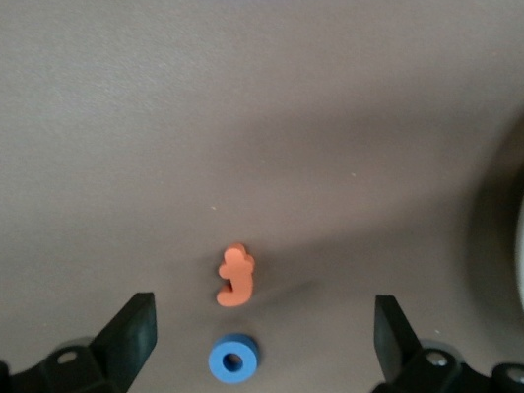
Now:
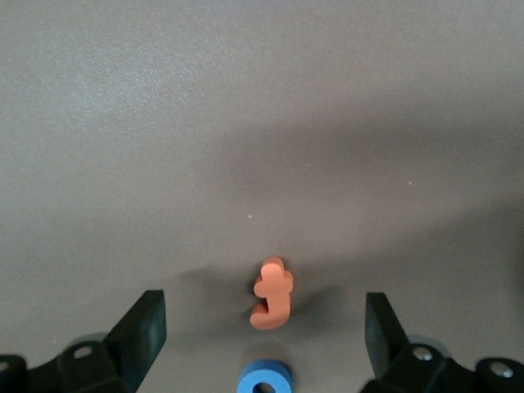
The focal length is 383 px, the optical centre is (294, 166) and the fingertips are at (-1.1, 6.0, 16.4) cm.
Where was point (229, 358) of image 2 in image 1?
[200, 332]
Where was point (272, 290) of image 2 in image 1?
[235, 271]
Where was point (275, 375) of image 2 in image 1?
[242, 346]
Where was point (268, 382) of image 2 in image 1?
[236, 353]
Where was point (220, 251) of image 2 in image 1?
[187, 239]
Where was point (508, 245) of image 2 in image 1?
[443, 228]
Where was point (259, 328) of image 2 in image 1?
[225, 305]
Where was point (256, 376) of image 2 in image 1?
[225, 348]
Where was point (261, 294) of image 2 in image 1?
[225, 276]
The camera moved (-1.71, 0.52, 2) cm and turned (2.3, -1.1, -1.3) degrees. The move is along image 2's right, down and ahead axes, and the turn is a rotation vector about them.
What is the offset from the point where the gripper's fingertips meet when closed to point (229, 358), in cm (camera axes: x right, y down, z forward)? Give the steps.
Match in image 1: (200, 332)
Lens distortion: small
Without the rotation = (200, 332) rotated by (-2.3, 1.1, 1.3) degrees = (202, 348)
Shift in x = 202 - 229 = -27 px
Pixels from centre = 202 - 294 = -92 px
Depth = (focal length * move right - pixels from centre * move ahead) / shift = (383 * (-1.71) - (-92) * 2) / (-27) = (-654.93 - (-184)) / (-27) = -470.93 / (-27) = 17.4 cm
Right of the camera = (x - centre x) * depth / focal length = (229 - 294) * 17.4 / 383 = -3.0 cm
Down from the camera = (y - centre y) * depth / focal length = (358 - 166) * 17.4 / 383 = 8.7 cm
From the fingertips = (right, down, depth) - fingertips = (-3.0, 8.7, 17.4) - (-1.1, 6.0, 16.4) = (-1.9, 2.7, 1.0) cm
Between the fingers? no
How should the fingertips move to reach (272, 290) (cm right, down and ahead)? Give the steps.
Match in image 1: (235, 271)
Lens distortion: small
Without the rotation = (235, 271) rotated by (-2.3, 1.1, 1.3) degrees = (239, 286)
Shift in x = 239 - 272 = -33 px
Pixels from centre = 239 - 294 = -55 px
Depth = (focal length * move right - pixels from centre * move ahead) / shift = (383 * (-1.71) - (-55) * 2) / (-33) = (-654.93 - (-110)) / (-33) = -544.93 / (-33) = 16.5 cm
Right of the camera = (x - centre x) * depth / focal length = (272 - 294) * 16.5 / 383 = -0.9 cm
Down from the camera = (y - centre y) * depth / focal length = (290 - 166) * 16.5 / 383 = 5.3 cm
From the fingertips = (right, down, depth) - fingertips = (-0.9, 5.3, 16.5) - (-1.1, 6.0, 16.4) = (0.2, -0.7, 0.1) cm
Between the fingers? yes
